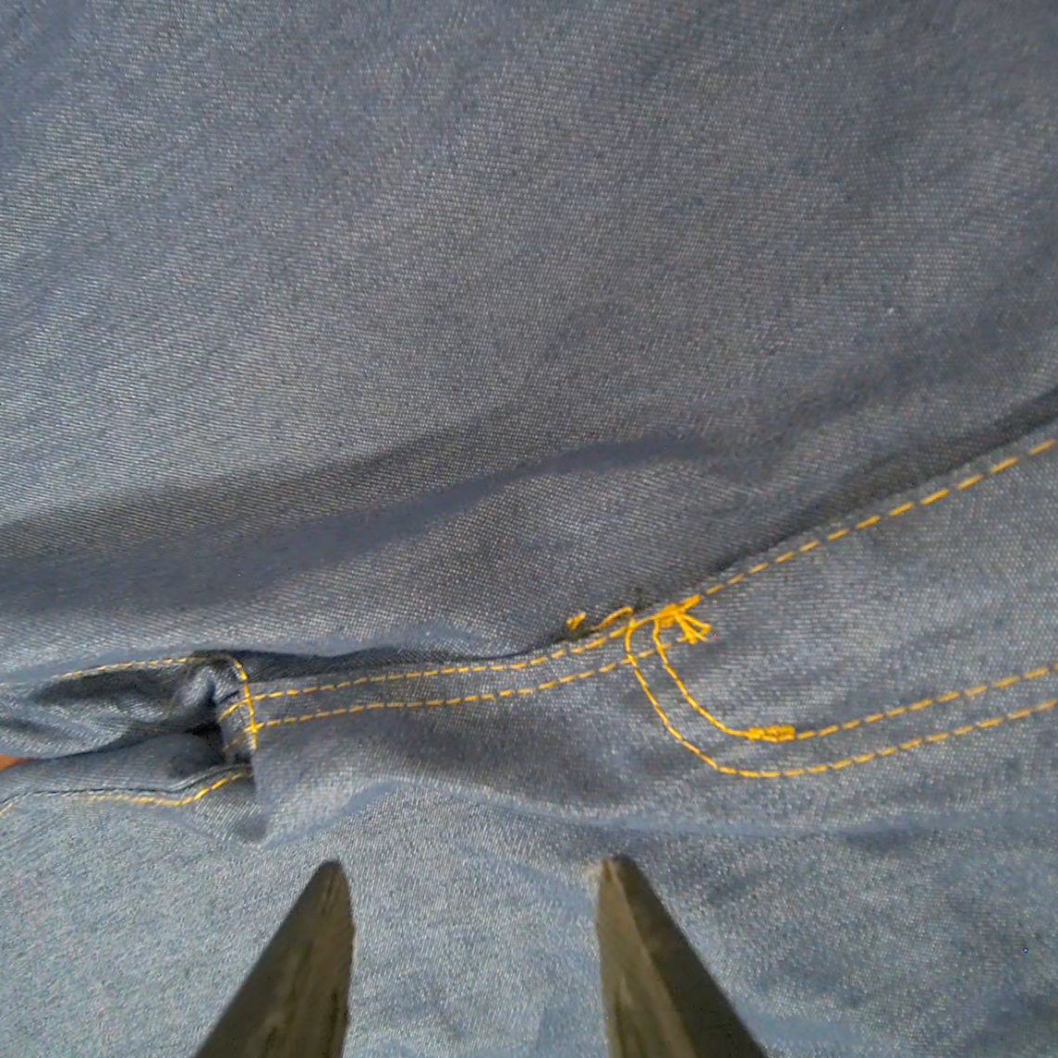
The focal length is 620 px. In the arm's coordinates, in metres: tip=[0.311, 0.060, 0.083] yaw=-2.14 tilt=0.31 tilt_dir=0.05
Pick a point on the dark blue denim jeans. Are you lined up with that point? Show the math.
Dark blue denim jeans: at (502, 444)
Going straight down, the gripper lands at: (501, 758)
Gap right in the image ≈ -0.005 m
Gap up in the image ≈ 0.058 m
Image right, in the arm's axes = (cos(yaw), sin(yaw)) = (cos(-2.14), sin(-2.14)) = (-0.539, -0.842)
Image up, in the arm's axes = (-sin(yaw), cos(yaw)) = (0.842, -0.539)
Move = gap right * image right + gap up * image up = -0.005 * (-0.539, -0.842) + 0.058 * (0.842, -0.539) = (0.052, -0.027) m
Goal = tip + move = (0.311, 0.060) + (0.052, -0.027) = (0.363, 0.033) m
Length of the move = sqrt(0.052^2 + (-0.027)^2) = 0.059 m
Lined up (within 0.02 m)? 0.059 >= 0.02, so no
